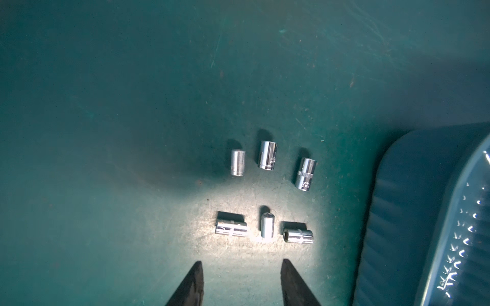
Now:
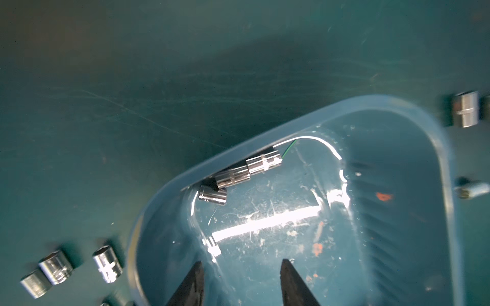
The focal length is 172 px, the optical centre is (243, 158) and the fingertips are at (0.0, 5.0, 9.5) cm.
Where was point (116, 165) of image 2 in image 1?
[355, 94]
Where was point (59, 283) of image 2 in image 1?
[265, 169]
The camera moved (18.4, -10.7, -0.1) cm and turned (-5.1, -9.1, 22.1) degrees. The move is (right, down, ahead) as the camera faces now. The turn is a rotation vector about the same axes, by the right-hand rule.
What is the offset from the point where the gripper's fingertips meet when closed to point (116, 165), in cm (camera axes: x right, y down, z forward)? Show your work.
In image 1: (355, 94)
Lens distortion: small
Without the rotation = (355, 94) rotated by (5.1, 9.1, -22.1) degrees = (362, 17)
Shift in x = 362 - 116 = 246 px
Pixels from centre = 362 - 243 = 119 px
Depth = (focal length * move right - pixels from centre * move ahead) / shift = (172 * 18.4 - 119 * (-0.1)) / 246 = (3164.8 - (-11.9)) / 246 = 3176.7 / 246 = 12.9 cm
Right of the camera = (x - centre x) * depth / focal length = (116 - 243) * 12.9 / 172 = -9.5 cm
Down from the camera = (y - centre y) * depth / focal length = (165 - 158) * 12.9 / 172 = 0.5 cm
Offset = (right, down, depth) - fingertips = (-9.5, 0.5, 12.9) - (0.0, 5.0, 9.5) = (-9.5, -4.5, 3.4) cm
Between the fingers? no
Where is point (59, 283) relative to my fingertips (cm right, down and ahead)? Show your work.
In image 1: (265, 169)
Lens distortion: small
Without the rotation = (265, 169) rotated by (5.1, 9.1, -22.1) degrees = (293, 139)
Shift in x = 293 - 59 = 234 px
Pixels from centre = 293 - 243 = 50 px
Depth = (focal length * move right - pixels from centre * move ahead) / shift = (172 * 18.4 - 50 * (-0.1)) / 234 = (3164.8 - (-5)) / 234 = 3169.8 / 234 = 13.5 cm
Right of the camera ≈ -14.6 cm
Down from the camera ≈ 9.2 cm
Offset = (right, down, depth) - fingertips = (-14.6, 9.2, 13.5) - (0.0, 5.0, 9.5) = (-14.6, 4.2, 4.0) cm
Between the fingers? no
